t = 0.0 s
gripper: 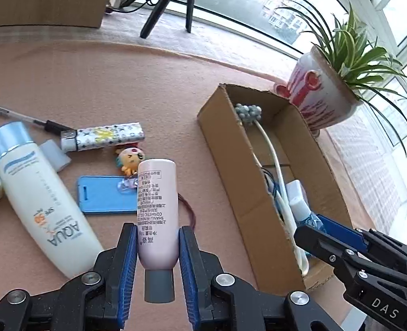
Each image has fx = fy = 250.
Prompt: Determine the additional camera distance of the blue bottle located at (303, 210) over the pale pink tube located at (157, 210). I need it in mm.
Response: The gap is 193 millimetres.

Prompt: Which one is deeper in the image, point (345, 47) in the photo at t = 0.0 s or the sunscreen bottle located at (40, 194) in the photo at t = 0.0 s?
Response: It would be point (345, 47) in the photo at t = 0.0 s.

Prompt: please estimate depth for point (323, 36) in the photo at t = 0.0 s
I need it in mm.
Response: About 378 millimetres.

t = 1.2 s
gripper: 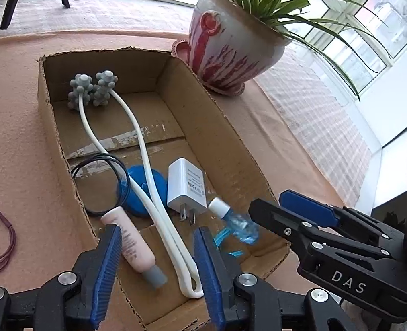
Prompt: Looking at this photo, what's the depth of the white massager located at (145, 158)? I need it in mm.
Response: 217 millimetres or so.

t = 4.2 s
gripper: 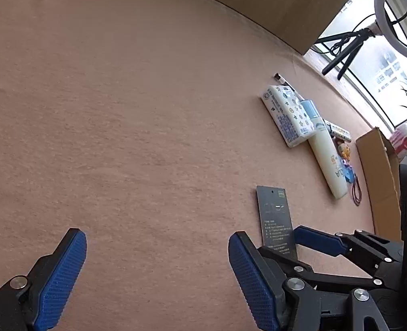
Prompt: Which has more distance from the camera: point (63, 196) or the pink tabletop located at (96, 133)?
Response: the pink tabletop located at (96, 133)

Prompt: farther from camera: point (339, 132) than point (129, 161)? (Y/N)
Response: Y

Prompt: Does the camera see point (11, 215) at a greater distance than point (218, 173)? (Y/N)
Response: N

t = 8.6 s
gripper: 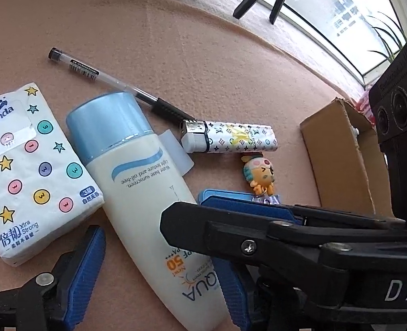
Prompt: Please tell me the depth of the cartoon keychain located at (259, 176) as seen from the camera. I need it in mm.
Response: The depth is 183 millimetres.

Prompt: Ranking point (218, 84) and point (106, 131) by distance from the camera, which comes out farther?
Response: Point (218, 84), it's more distant.

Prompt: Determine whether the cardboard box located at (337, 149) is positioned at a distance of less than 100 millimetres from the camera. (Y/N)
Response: N

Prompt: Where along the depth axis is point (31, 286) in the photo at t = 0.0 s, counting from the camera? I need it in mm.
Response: Roughly 137 millimetres.

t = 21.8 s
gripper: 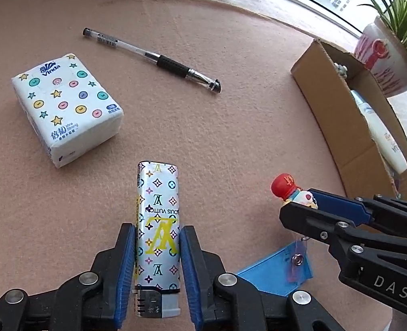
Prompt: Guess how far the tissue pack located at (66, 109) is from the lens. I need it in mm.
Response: Around 131 millimetres.

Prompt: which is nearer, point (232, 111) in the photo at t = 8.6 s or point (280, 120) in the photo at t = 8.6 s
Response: Point (232, 111) in the photo at t = 8.6 s.

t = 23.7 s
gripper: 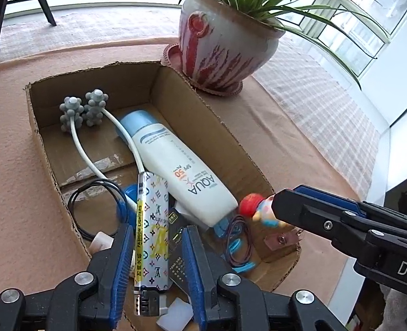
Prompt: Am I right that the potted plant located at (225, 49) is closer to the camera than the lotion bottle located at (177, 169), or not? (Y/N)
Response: N

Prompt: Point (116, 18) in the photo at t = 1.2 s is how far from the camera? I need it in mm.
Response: 396 millimetres from the camera.

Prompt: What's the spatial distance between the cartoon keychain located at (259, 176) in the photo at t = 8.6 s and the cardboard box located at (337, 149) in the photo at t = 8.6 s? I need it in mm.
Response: It comes to 120 millimetres.

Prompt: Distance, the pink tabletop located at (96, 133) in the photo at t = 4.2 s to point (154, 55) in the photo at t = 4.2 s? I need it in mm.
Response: It's about 115 millimetres.

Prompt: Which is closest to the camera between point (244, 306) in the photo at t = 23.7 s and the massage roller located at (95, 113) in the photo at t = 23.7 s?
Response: Going with point (244, 306) in the photo at t = 23.7 s.

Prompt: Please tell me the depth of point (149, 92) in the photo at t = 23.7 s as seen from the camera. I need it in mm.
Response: It's 300 millimetres away.

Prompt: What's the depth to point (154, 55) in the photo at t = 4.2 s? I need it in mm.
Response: 230 millimetres, roughly.

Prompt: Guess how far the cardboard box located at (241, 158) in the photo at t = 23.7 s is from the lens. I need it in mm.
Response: Somewhere near 248 millimetres.

